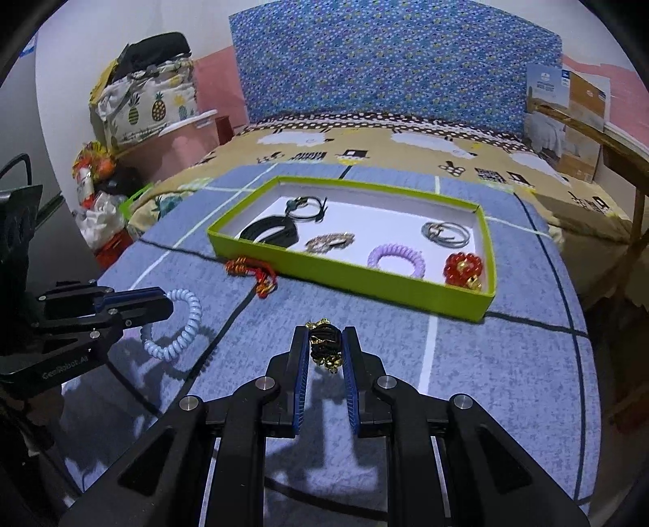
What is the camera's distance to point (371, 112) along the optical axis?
115.6 centimetres

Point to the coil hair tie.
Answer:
[191, 320]

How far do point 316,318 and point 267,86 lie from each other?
153.3 centimetres

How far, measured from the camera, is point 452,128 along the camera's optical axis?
3.258 feet

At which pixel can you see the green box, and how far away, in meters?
(365,276), 0.189 meters

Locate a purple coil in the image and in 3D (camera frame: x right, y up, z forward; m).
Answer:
(398, 260), at (0.072, 0.012, 0.232)

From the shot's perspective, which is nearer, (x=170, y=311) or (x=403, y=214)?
(x=170, y=311)

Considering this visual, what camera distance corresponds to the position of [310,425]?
5.24 inches

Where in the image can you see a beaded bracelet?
(329,242)

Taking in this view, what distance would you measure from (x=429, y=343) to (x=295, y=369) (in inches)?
4.83

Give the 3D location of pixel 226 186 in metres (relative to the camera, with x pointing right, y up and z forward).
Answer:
(-0.177, 0.158, 0.418)

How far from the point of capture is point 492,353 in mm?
150

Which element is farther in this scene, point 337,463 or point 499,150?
point 499,150

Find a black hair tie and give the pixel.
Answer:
(308, 207)

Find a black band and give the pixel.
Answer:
[268,233]

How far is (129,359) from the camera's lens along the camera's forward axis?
16.6cm

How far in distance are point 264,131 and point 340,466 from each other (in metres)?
1.302

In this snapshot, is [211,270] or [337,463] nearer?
[337,463]

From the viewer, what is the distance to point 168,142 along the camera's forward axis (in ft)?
2.731

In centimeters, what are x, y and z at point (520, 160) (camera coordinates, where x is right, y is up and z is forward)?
(82.0, 46.4, 71.5)

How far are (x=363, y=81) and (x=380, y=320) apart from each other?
4.496 ft

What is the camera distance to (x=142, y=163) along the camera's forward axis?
87.5 cm

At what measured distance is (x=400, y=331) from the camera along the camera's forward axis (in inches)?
7.00
